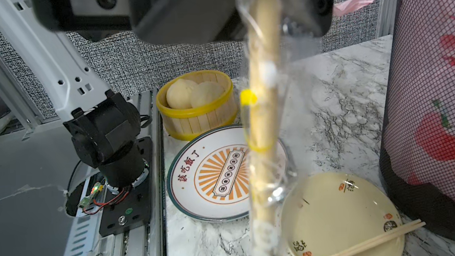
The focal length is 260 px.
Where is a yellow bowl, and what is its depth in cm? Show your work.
Position in the image: (185, 122)
Endpoints: (162, 117), (233, 88)
Size in pixels = sqrt((233 - 162)**2 + (117 - 88)**2) = 77 px
Actual size ~ 15.0 cm
Depth = focal length * actual size / size in pixels = 260 * 15.0 / 77 = 50.6 cm
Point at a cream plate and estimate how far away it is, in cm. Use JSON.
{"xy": [208, 172], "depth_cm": 45.3}
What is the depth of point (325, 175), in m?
0.403
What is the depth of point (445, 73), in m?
0.230
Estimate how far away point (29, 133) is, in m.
0.629
